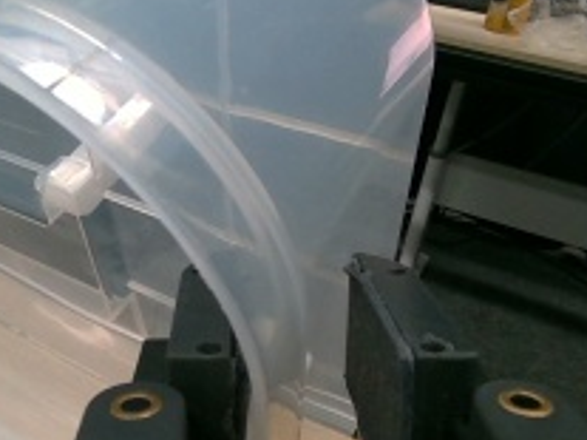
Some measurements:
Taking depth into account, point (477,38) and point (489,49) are 6.5 cm apart.
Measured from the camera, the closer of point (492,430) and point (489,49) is point (492,430).
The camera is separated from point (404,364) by 7.7 cm.
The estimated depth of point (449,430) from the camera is 7.8 cm.
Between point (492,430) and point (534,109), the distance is 168.0 cm.
